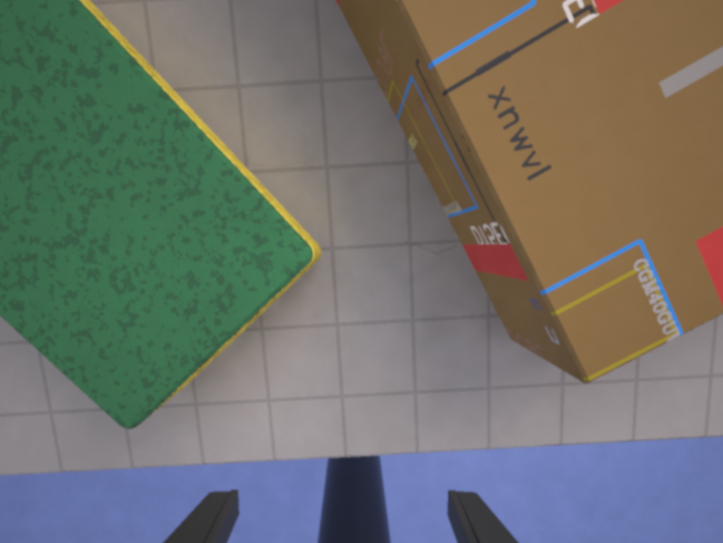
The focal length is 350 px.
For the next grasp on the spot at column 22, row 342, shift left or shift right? Left for the spot at column 22, row 342.
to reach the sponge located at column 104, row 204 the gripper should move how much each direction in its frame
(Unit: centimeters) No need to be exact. Move 6 cm left, 9 cm up and 1 cm back.
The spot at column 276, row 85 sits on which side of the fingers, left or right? Going by the photo, left.
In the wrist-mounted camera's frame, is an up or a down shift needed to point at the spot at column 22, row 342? Up, as the camera sees it.
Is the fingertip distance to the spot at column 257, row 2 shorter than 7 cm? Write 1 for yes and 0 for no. 0
